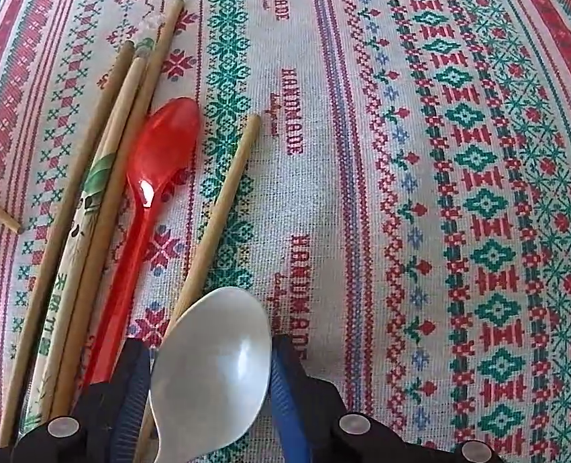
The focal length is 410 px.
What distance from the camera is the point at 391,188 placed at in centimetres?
13.8

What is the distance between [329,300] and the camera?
0.130 meters

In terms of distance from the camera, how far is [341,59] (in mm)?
158

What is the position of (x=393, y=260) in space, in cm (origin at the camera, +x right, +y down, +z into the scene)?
(3.5, 0.9, 13.0)

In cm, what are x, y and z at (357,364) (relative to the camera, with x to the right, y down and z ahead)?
(2.3, 4.1, 12.3)

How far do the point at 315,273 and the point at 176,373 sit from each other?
53 millimetres

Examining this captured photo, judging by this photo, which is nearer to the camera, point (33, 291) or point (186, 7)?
point (33, 291)

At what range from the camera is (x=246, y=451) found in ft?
0.382

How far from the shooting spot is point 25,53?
188 mm

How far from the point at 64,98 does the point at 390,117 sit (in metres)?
0.149

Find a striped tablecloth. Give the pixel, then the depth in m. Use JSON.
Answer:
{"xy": [443, 106], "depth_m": 0.145}

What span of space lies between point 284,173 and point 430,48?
8.5cm

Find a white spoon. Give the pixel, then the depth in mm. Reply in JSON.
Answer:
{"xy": [208, 376], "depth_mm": 111}

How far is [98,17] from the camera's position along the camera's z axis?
0.608 ft

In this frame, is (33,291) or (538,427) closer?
(538,427)

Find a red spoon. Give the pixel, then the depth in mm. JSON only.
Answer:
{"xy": [154, 180], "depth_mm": 142}

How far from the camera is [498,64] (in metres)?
0.148

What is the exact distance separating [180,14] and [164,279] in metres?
0.130

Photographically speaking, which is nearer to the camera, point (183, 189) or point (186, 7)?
point (183, 189)

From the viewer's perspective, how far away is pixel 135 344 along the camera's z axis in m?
0.107
